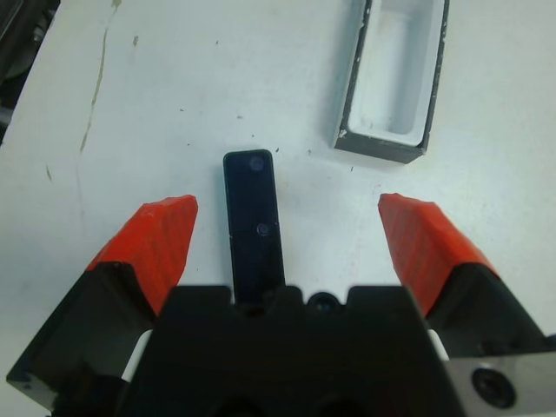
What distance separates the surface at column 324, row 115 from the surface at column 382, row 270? 4.0 inches
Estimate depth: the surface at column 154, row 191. 6.1 inches
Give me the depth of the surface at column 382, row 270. 6.0 inches
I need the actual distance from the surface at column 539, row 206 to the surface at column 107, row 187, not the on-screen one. 10.4 inches
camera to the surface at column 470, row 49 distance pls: 6.5 inches
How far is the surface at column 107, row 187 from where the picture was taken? 6.1 inches
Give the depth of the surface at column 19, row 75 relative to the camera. 6.8 inches
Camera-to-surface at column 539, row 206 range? 6.2 inches
